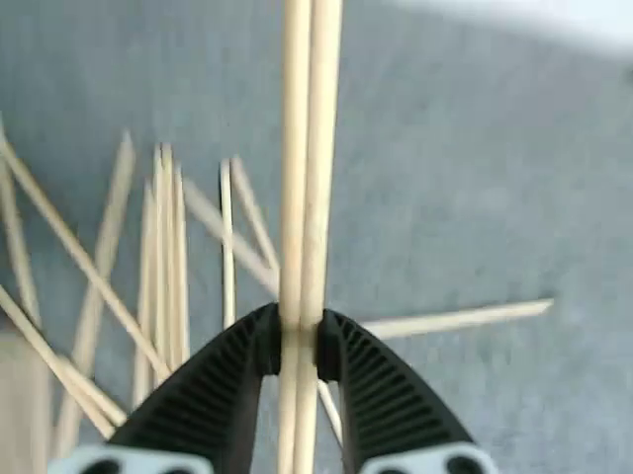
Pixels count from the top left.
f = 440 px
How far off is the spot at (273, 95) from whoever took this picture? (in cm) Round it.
31 cm from the camera.
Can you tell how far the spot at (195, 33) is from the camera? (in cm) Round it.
Roughly 31 cm from the viewpoint.
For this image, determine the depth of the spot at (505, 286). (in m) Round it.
0.32 m.
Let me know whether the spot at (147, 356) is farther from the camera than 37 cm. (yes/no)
no
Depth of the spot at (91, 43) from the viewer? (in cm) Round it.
Somewhere near 29 cm.
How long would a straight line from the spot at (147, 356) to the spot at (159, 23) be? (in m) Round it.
0.22 m or so.
